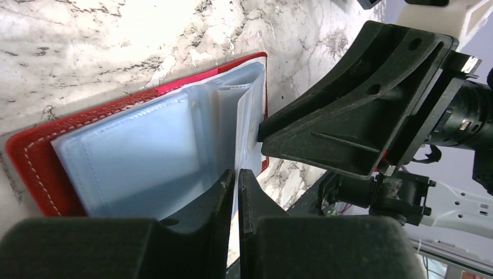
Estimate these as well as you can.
(1) Horizontally speaking, is the red card holder at [29, 150] right of the tool tip? Return a boolean.
Solution: false
